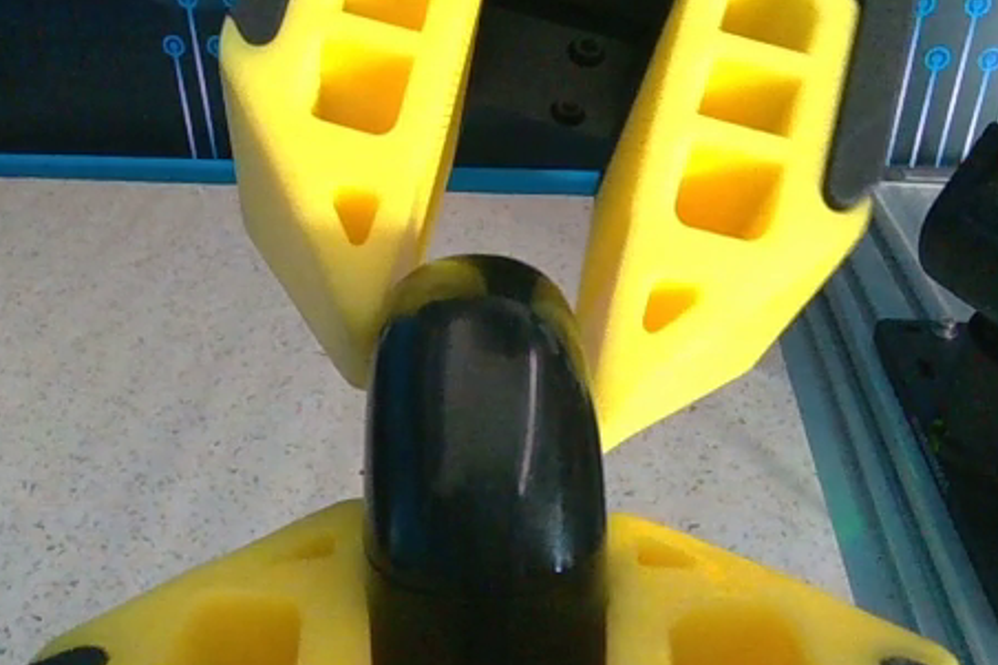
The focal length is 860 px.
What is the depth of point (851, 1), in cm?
9.8
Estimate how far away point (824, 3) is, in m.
0.10
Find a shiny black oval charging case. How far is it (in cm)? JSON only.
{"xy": [480, 471], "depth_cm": 6.4}
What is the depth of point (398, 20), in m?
0.10
